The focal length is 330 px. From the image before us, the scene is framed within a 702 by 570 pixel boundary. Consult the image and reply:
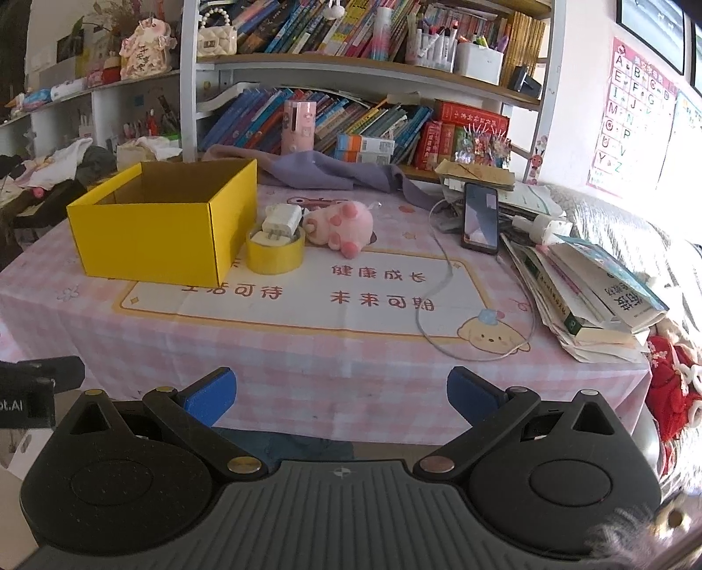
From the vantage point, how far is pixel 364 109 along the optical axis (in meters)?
0.767

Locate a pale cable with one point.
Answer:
[450,272]

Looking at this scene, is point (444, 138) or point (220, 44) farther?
point (444, 138)

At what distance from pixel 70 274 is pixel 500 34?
1.092 metres

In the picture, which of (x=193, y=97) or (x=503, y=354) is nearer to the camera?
(x=503, y=354)

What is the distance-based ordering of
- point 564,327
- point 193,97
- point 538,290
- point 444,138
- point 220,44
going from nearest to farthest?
point 564,327
point 538,290
point 220,44
point 193,97
point 444,138

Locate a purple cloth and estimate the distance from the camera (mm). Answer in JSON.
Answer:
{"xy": [334, 170], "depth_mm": 726}

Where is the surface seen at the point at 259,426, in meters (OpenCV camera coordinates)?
(-0.113, 0.186, 0.418)

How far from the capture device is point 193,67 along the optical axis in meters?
0.621

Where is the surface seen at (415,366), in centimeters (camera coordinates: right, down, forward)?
(7.8, 7.8, 33.1)

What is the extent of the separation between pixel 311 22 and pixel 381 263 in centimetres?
67.6

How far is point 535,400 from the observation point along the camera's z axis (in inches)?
2.97

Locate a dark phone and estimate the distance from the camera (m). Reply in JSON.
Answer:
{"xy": [480, 217], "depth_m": 0.576}

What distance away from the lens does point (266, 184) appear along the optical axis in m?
0.727

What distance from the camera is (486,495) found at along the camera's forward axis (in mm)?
45

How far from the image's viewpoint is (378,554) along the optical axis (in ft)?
0.116

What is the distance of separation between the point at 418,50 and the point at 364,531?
833mm

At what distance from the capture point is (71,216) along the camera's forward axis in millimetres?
329

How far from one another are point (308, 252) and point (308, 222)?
0.047m

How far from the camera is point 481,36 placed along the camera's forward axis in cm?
53.9
